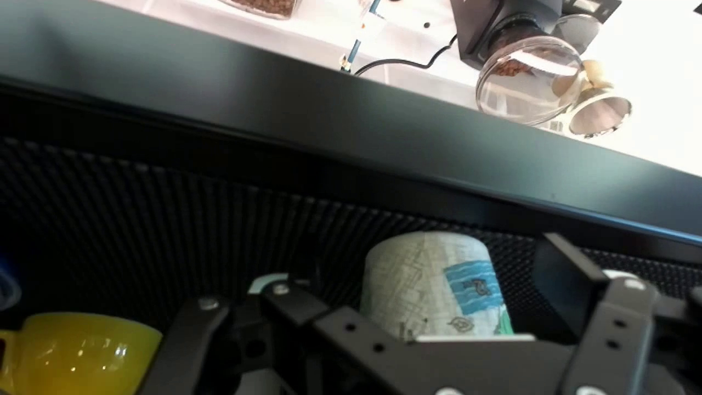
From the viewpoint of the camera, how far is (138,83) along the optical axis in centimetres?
12.6

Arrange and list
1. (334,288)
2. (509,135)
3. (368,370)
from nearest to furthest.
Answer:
(368,370) → (509,135) → (334,288)

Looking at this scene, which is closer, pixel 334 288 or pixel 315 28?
pixel 334 288

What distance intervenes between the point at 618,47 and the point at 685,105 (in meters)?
0.244

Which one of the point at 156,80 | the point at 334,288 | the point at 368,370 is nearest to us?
the point at 368,370

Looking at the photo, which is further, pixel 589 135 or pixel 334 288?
pixel 589 135

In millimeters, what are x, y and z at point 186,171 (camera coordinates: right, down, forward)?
(-59, -10, 141)

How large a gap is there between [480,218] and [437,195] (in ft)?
0.086

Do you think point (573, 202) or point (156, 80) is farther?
point (573, 202)

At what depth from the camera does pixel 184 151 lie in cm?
13.4

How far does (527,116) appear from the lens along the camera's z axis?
0.580m

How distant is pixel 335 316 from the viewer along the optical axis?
0.314 ft

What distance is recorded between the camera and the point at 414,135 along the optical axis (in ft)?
0.506

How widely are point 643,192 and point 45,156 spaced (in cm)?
24.4

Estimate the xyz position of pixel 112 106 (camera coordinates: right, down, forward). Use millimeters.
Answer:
(-72, -28, 120)

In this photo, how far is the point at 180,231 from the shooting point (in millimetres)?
179

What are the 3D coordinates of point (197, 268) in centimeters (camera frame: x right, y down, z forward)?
(-8.3, 3.6, 21.3)

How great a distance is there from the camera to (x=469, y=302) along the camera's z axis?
0.514 feet

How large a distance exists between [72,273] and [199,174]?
133 millimetres

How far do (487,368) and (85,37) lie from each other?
0.150 metres

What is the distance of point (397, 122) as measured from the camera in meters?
0.155

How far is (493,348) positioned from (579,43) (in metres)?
0.680

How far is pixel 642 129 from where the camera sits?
0.861 m
